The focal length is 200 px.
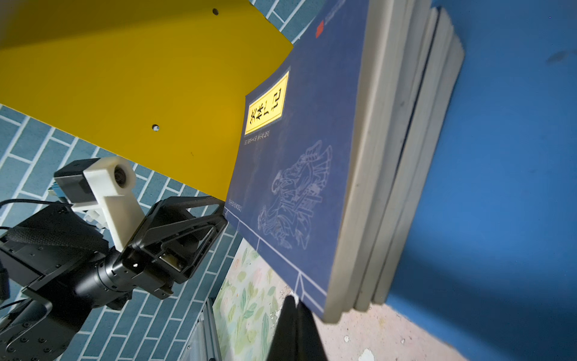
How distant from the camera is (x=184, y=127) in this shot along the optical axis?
209 mm

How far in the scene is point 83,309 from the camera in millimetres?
223

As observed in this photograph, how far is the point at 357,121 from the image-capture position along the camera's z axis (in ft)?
0.23

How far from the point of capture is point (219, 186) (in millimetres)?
230

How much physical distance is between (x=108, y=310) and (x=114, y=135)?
0.60 m

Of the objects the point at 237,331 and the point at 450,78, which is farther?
the point at 237,331

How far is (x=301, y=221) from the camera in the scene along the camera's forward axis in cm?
8.8

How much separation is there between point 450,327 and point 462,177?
0.181ft

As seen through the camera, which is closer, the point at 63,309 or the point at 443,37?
the point at 443,37

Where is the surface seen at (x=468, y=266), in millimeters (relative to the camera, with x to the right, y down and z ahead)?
(63, 26, 74)

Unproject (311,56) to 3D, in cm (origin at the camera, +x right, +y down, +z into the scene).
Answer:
(1.0, -6.8, 11.2)

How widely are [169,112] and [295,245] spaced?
0.631 ft

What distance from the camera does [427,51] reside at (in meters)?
0.09

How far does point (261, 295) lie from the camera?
17.00 inches

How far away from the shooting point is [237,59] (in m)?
0.23

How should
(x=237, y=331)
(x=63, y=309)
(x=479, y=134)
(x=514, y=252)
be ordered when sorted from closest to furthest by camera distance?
1. (x=514, y=252)
2. (x=479, y=134)
3. (x=63, y=309)
4. (x=237, y=331)

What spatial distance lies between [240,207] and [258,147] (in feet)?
0.17
